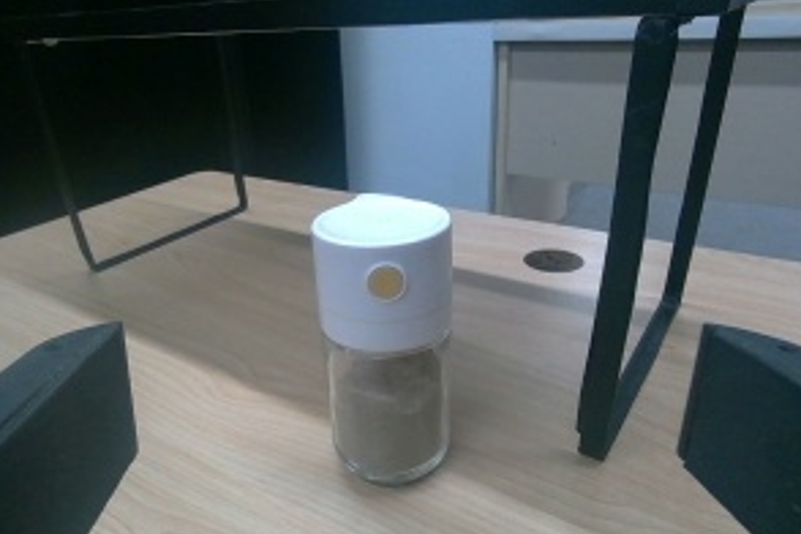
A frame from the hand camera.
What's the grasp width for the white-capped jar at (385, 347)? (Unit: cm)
6

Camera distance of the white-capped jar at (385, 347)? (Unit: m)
0.29

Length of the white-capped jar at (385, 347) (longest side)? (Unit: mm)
158

